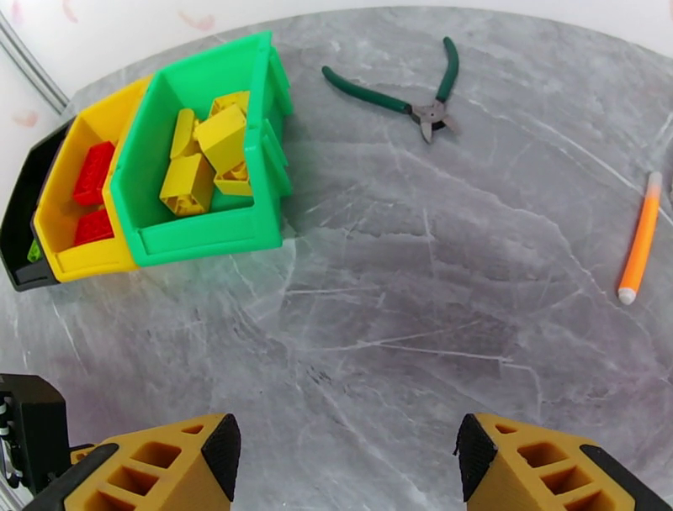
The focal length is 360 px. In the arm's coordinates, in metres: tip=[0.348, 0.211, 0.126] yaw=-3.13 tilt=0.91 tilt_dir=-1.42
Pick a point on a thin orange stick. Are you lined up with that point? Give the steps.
Thin orange stick: pixel (639, 235)
Where the gripper would land if lowered straight down: (384, 419)
Gap right in the image ≈ 0.205 m
Gap up in the image ≈ 0.100 m
Image right, in the arm's axes = (cos(yaw), sin(yaw)) = (cos(-3.13), sin(-3.13)) = (-1.000, -0.012)
Image up, in the arm's axes = (-sin(yaw), cos(yaw)) = (0.012, -1.000)
Move = gap right × image right + gap up × image up = 0.205 × (-1.000, -0.012) + 0.100 × (0.012, -1.000) = (-0.204, -0.102) m
Goal = tip + move = (0.348, 0.211) + (-0.204, -0.102) = (0.144, 0.109) m
Length of the move = √((-0.204)² + (-0.102)²) = 0.228 m
Lined up (within 0.02 m)? 0.228 ≥ 0.02, so no
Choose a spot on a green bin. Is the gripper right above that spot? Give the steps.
Green bin: pixel (202, 237)
Where the gripper would land if lowered straight down: (384, 419)
Gap right in the image ≈ -0.111 m
Gap up in the image ≈ 0.111 m
Image right, in the arm's axes = (cos(yaw), sin(yaw)) = (cos(-3.13), sin(-3.13)) = (-1.000, -0.012)
Image up, in the arm's axes = (-sin(yaw), cos(yaw)) = (0.012, -1.000)
Move = gap right × image right + gap up × image up = -0.111 × (-1.000, -0.012) + 0.111 × (0.012, -1.000) = (0.112, -0.110) m
Goal = tip + move = (0.348, 0.211) + (0.112, -0.110) = (0.460, 0.101) m
Length of the move = √(0.112² + (-0.110)²) = 0.157 m
Lined up (within 0.02 m)? 0.157 ≥ 0.02, so no
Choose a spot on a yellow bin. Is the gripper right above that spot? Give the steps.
Yellow bin: pixel (91, 260)
Where the gripper would land if lowered straight down: (384, 419)
Gap right in the image ≈ -0.231 m
Gap up in the image ≈ 0.105 m
Image right, in the arm's axes = (cos(yaw), sin(yaw)) = (cos(-3.13), sin(-3.13)) = (-1.000, -0.012)
Image up, in the arm's axes = (-sin(yaw), cos(yaw)) = (0.012, -1.000)
Move = gap right × image right + gap up × image up = -0.231 × (-1.000, -0.012) + 0.105 × (0.012, -1.000) = (0.232, -0.102) m
Goal = tip + move = (0.348, 0.211) + (0.232, -0.102) = (0.580, 0.109) m
Length of the move = √(0.232² + (-0.102)²) = 0.253 m
Lined up (within 0.02 m)? 0.253 ≥ 0.02, so no
